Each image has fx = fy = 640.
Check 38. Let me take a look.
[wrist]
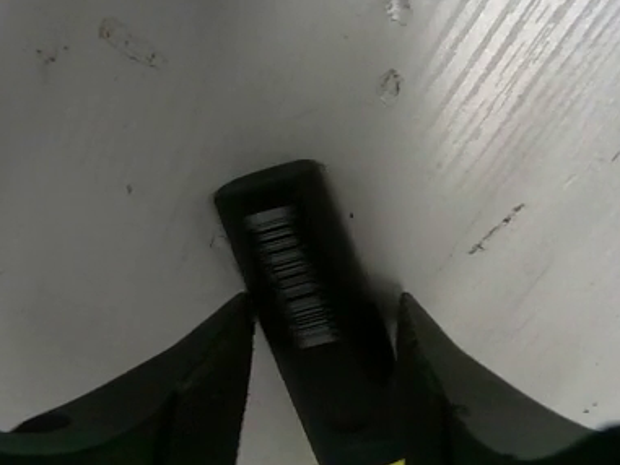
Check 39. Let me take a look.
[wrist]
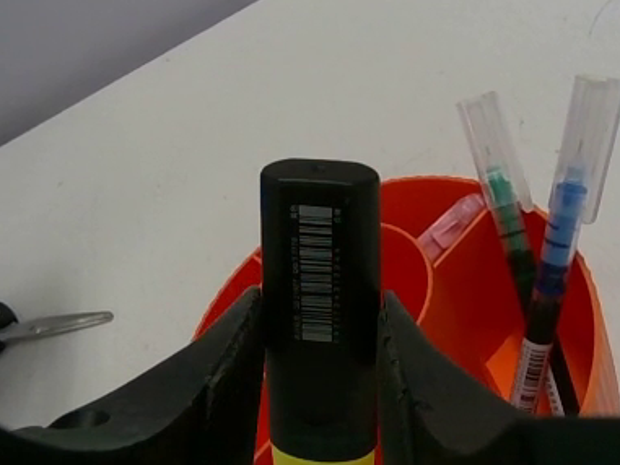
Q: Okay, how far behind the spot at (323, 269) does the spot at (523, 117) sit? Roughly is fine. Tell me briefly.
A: Just about 0.26 meters.
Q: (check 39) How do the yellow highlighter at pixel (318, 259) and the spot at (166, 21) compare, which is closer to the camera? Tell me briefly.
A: The yellow highlighter at pixel (318, 259).
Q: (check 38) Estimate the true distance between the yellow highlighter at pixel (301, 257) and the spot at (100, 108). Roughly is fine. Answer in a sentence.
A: I'd say 0.05 meters.
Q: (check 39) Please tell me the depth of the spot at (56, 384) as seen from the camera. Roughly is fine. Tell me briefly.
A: Approximately 0.42 meters.
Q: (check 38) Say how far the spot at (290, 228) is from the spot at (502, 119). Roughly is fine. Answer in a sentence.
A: The distance is about 0.05 meters.
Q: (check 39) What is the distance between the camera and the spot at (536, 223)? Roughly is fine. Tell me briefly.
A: 0.21 meters from the camera.
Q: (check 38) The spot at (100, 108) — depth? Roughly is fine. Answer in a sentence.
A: The spot at (100, 108) sits about 0.13 meters away.
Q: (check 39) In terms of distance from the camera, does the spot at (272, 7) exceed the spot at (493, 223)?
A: Yes.
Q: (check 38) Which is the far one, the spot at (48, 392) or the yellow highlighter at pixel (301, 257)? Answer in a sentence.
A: The spot at (48, 392) is further away.
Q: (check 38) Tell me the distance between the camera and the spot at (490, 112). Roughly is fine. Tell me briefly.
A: Close to 0.12 meters.
